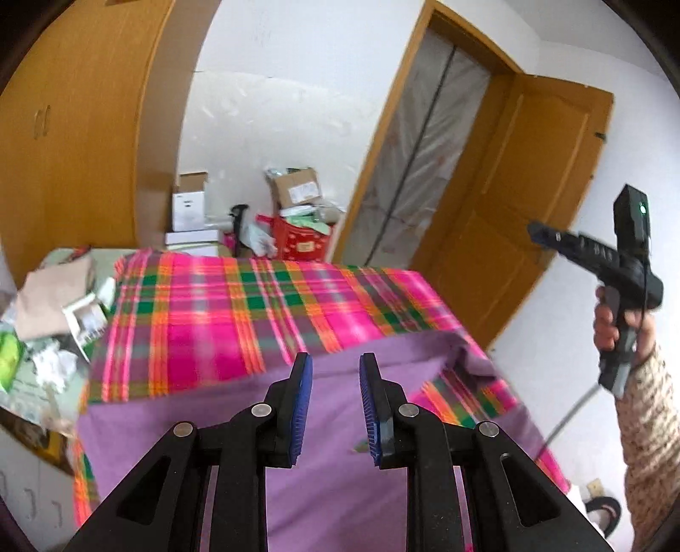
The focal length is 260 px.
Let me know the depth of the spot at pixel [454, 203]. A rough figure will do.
175cm
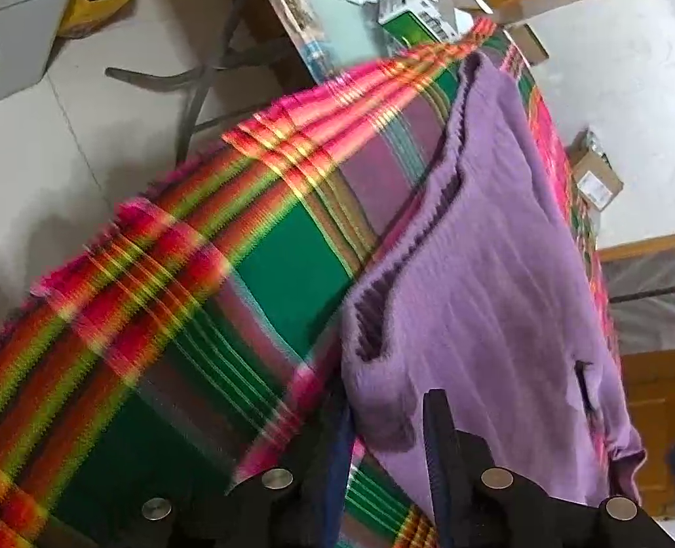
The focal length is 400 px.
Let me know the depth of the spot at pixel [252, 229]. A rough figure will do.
12cm
